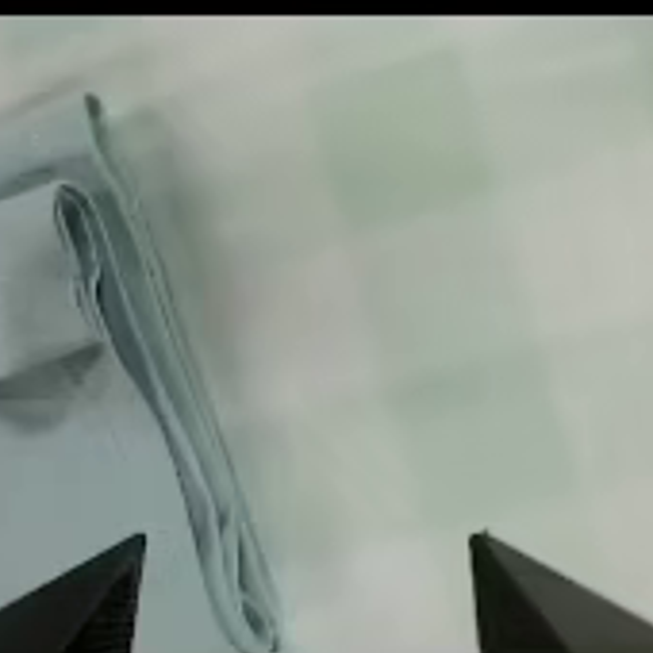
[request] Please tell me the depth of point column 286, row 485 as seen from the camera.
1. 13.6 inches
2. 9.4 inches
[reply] 2.
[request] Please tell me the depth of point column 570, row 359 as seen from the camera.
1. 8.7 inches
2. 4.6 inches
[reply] 1.
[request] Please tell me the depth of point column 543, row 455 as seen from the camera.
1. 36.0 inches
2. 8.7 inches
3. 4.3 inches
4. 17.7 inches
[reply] 2.
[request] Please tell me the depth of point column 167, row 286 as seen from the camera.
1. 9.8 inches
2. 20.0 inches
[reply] 1.
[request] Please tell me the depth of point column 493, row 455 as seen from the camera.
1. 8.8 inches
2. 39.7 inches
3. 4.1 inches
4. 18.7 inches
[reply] 1.
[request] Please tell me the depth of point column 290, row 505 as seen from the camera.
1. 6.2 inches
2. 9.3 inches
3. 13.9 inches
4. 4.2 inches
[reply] 2.
